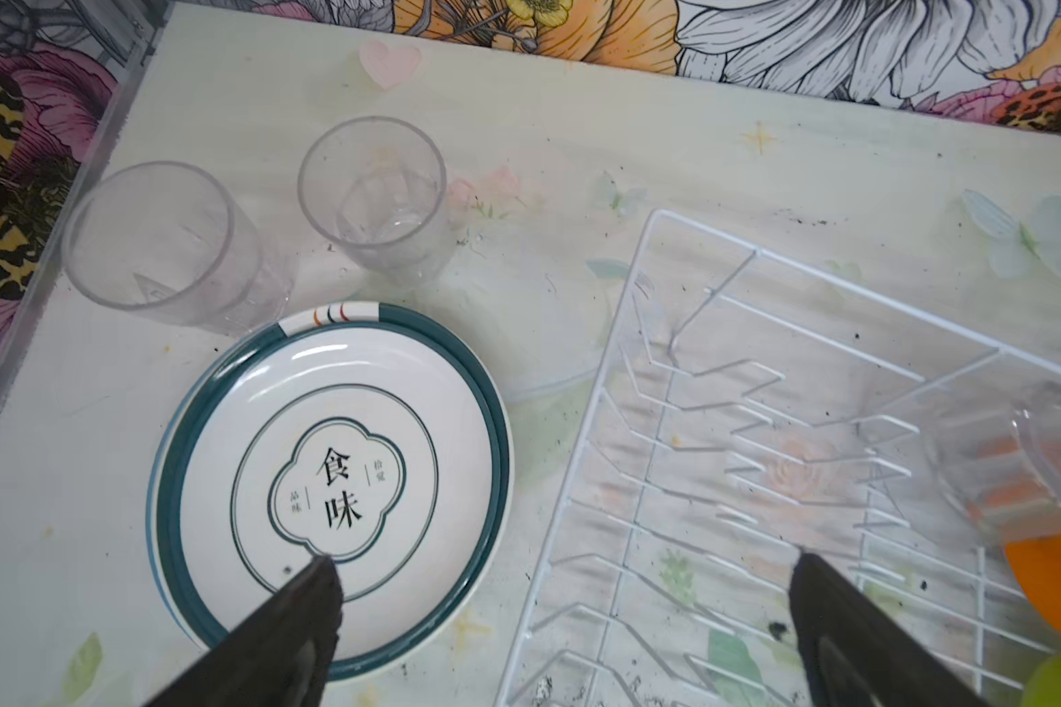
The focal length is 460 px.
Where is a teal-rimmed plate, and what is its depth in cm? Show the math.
Location: (336, 442)
Edge pixels: (163, 440), (500, 528)
Size in pixels = sqrt((500 - 163)**2 + (528 - 440)**2) = 348 px
Physical size ~ 19.8 cm
Depth = focal length * physical size / size in pixels = 460 * 19.8 / 348 = 26.2 cm
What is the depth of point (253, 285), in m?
0.29
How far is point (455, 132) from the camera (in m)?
0.39
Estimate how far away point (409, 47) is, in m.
0.41
